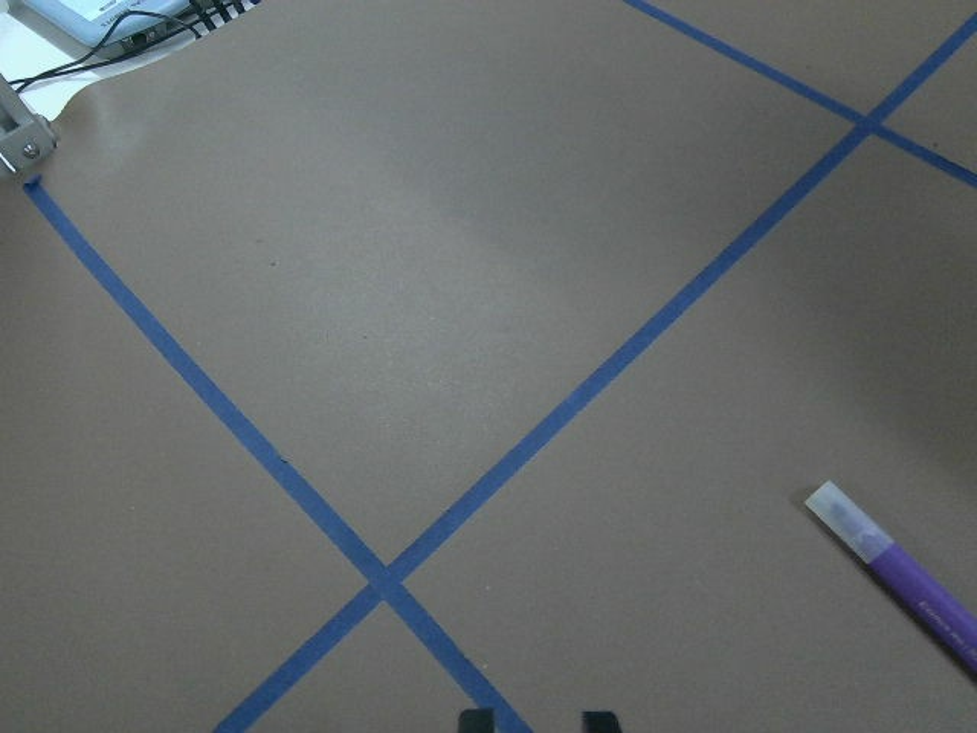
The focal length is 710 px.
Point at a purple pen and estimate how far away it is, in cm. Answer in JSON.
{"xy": [915, 590], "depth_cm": 29.8}
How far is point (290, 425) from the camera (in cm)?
36.1
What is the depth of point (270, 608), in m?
0.317
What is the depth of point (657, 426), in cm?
34.9
